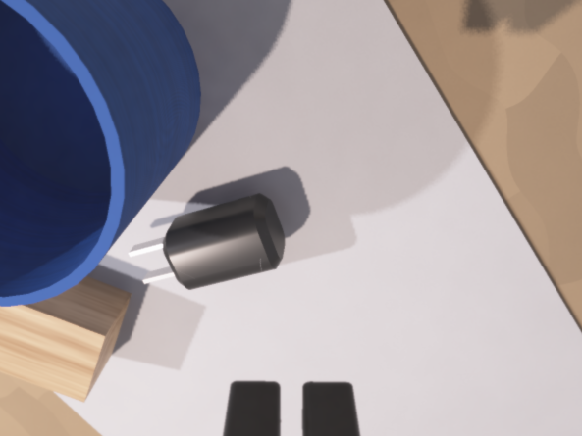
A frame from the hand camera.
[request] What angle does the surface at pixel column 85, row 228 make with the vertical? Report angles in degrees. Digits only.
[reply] 0
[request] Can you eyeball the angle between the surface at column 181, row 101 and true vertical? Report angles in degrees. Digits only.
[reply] 0
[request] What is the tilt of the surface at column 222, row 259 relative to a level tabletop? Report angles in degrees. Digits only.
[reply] 0
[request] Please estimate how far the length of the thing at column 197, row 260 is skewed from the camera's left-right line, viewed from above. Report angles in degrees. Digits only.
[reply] 18
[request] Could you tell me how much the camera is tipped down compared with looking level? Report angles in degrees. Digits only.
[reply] 64
